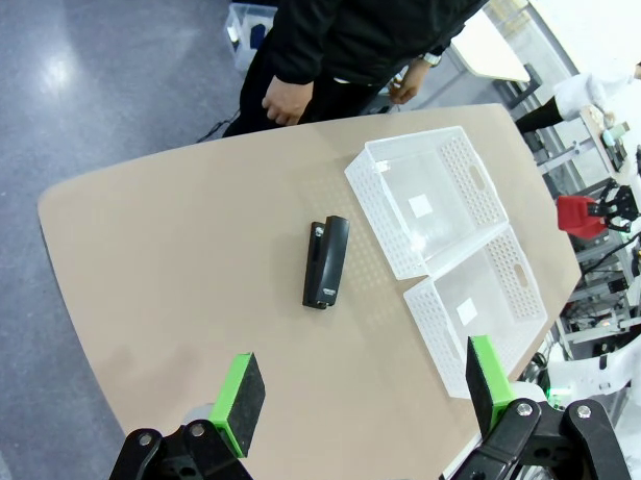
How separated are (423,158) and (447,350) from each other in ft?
1.205

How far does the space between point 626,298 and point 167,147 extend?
3.087m

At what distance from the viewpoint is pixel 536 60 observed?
10.175 ft

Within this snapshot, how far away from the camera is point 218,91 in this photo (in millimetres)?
1598

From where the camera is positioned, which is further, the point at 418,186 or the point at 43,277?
the point at 43,277

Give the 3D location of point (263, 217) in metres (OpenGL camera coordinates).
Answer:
(-0.074, 0.030, -0.487)

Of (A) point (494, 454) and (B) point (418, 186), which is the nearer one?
(A) point (494, 454)

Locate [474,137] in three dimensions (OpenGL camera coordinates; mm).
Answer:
(375, 251, -848)

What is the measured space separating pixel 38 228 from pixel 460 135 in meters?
1.307

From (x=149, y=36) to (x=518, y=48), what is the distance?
3433mm

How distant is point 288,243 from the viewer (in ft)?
1.623

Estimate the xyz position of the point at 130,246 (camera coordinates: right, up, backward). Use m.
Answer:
(-0.212, -0.006, -0.387)

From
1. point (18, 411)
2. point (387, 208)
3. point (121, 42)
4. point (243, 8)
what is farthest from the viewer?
point (243, 8)

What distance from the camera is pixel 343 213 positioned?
558 millimetres

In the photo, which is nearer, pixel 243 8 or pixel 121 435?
pixel 121 435

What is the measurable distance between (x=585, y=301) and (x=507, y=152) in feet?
7.516

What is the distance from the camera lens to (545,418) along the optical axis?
8.1cm

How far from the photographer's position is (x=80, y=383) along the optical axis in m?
0.979

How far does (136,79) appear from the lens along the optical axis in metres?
1.406

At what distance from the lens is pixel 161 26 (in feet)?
5.076

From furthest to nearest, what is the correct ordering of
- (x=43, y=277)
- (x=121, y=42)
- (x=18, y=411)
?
(x=121, y=42) → (x=43, y=277) → (x=18, y=411)

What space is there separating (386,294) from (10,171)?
53.62 inches

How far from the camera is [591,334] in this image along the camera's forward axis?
7.476ft
